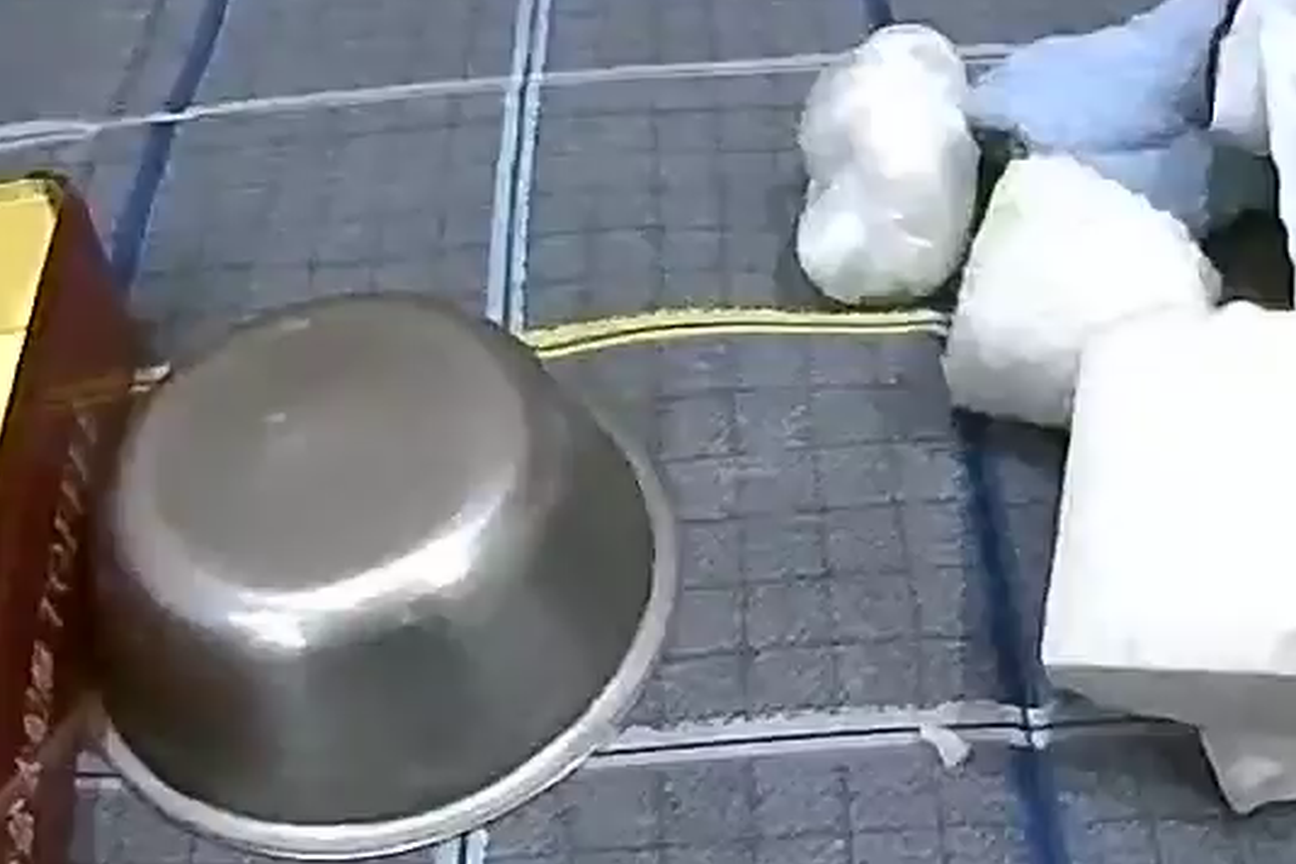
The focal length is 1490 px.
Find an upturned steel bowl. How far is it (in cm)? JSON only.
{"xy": [372, 561], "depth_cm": 24.8}
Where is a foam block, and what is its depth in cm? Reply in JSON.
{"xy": [1246, 513], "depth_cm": 23.4}
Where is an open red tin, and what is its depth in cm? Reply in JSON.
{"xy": [8, 707], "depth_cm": 23.9}
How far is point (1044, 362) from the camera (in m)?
0.284
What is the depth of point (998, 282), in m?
0.284
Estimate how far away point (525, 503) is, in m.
0.260
